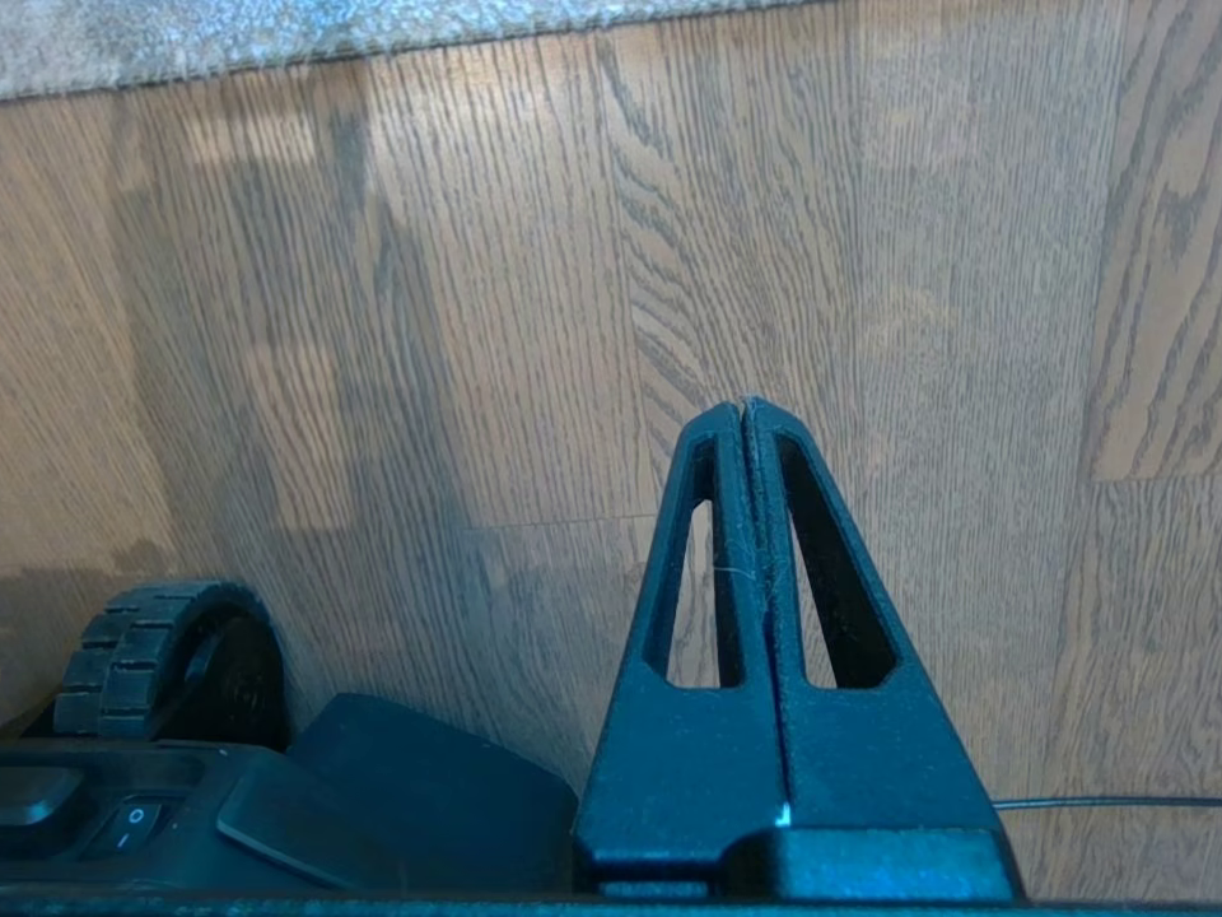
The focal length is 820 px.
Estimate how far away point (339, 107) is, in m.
0.418
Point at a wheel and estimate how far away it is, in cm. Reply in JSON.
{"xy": [172, 676], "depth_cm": 45.3}
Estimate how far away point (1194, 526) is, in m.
0.491
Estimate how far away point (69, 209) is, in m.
0.446
